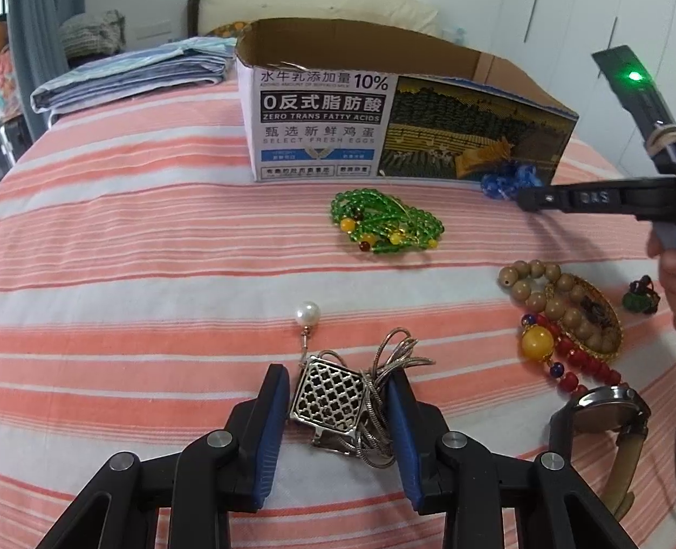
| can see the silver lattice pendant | YES |
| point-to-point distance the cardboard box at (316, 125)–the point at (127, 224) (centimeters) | 13.5 |
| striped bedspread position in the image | (122, 270) |
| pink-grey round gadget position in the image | not in frame |
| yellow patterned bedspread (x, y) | can't see any yellow patterned bedspread |
